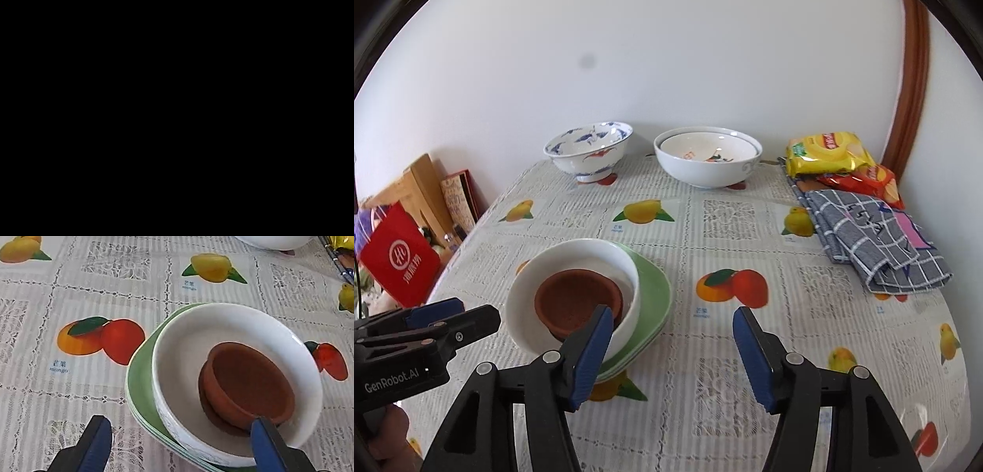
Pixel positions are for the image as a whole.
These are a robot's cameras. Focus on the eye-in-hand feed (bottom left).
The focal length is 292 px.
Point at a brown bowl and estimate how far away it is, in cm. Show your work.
Position in the image: (244, 383)
Endpoints: (209, 352), (280, 423)
Size in the image = √((280 − 209)² + (423 − 352)²) = 100 px
Real size ≈ 6.7 cm
Distance = focal length × real size / size in the image = 292 × 6.7 / 100 = 19.6 cm
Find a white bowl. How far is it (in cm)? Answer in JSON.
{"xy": [300, 393], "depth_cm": 20.4}
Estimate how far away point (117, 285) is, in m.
0.308
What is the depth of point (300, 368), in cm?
20.9
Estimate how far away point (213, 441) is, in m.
0.172
